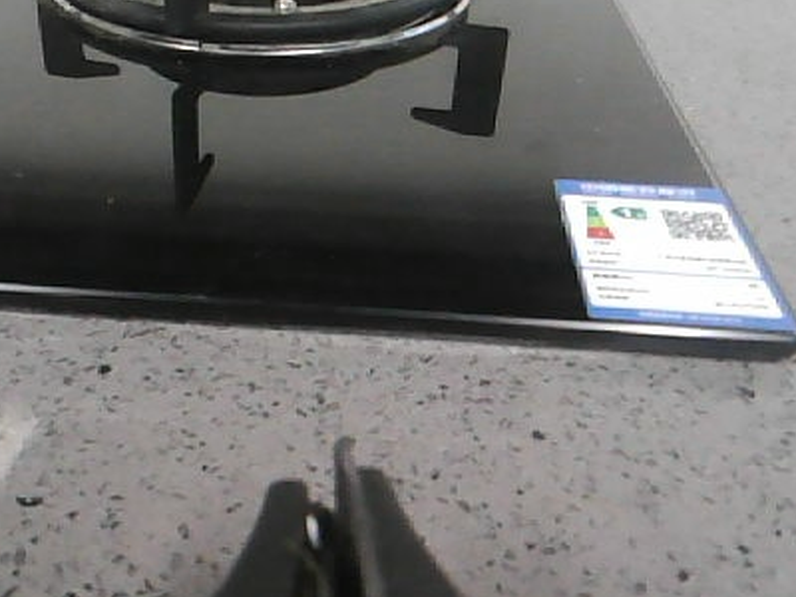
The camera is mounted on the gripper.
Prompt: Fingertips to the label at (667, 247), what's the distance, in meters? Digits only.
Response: 0.161

